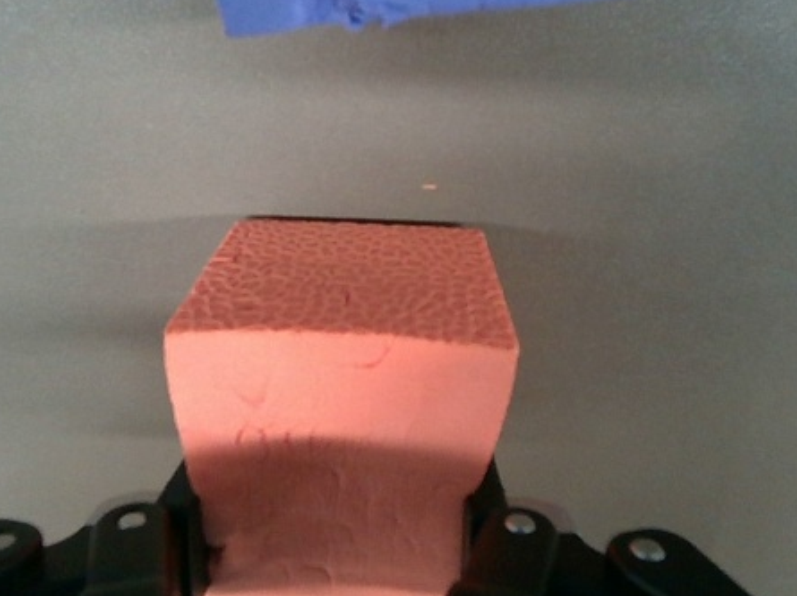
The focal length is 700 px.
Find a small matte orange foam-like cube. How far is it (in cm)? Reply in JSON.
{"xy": [342, 351], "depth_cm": 11.5}
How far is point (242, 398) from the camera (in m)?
0.117
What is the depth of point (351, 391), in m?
0.117
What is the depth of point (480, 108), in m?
0.165
